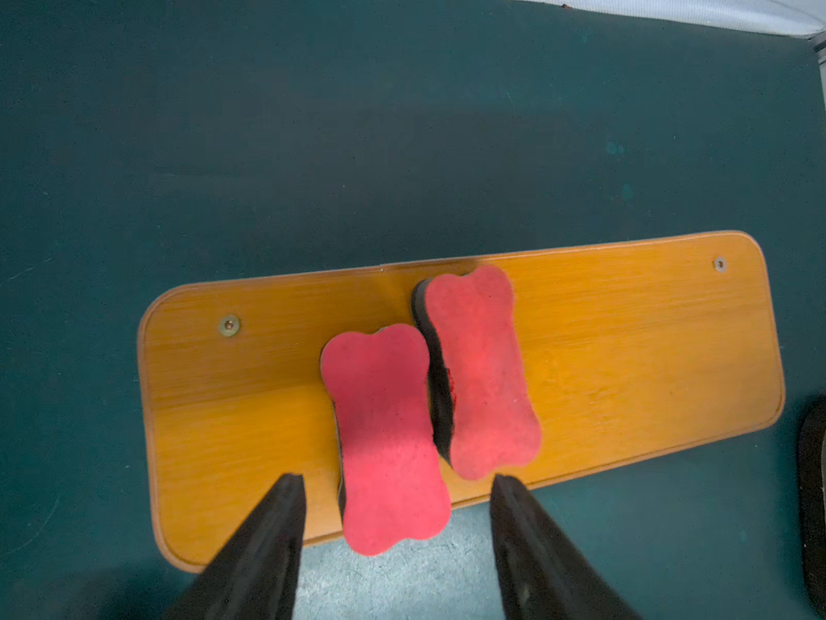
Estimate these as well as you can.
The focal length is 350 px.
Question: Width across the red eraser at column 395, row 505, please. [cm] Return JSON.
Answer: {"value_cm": 3.2}

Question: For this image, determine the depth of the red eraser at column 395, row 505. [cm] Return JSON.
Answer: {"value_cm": 11.7}

